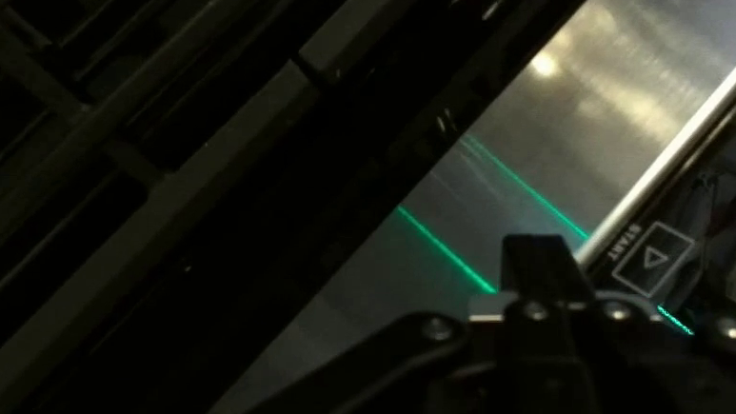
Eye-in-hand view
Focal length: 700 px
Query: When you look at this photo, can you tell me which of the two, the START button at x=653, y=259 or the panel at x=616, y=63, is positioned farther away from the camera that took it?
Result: The panel
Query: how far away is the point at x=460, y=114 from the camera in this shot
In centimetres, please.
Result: Around 31.8 centimetres
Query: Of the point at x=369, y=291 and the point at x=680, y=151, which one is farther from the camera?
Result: The point at x=369, y=291
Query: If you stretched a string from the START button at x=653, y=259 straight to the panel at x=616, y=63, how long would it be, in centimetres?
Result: Around 6.9 centimetres
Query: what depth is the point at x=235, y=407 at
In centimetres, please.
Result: Around 21.9 centimetres
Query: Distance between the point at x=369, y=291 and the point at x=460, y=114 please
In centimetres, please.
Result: Around 12.7 centimetres
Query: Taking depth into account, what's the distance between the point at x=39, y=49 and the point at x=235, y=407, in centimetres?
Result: Around 14.4 centimetres
